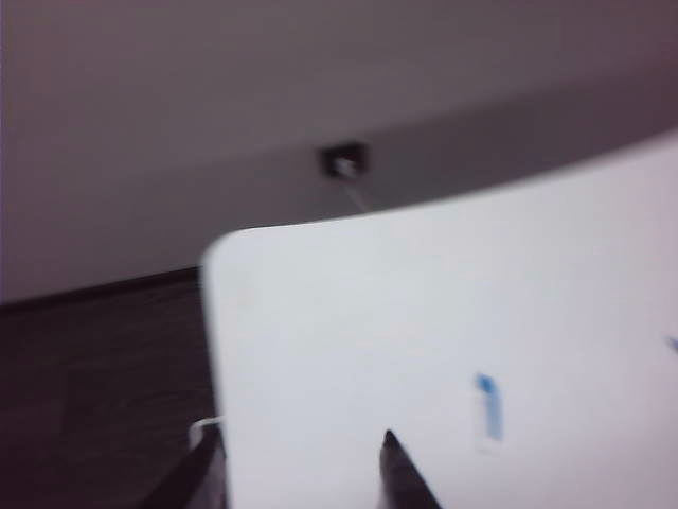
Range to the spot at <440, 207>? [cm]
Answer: Depth: 52.7 cm.
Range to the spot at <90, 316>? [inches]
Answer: Around 49.0 in.
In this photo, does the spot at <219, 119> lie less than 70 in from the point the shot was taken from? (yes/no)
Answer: yes
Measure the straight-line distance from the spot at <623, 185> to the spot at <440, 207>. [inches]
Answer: About 7.8 in, straight-line.
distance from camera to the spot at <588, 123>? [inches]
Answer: Roughly 39.8 in.
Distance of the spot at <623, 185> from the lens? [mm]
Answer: It's about 523 mm away.
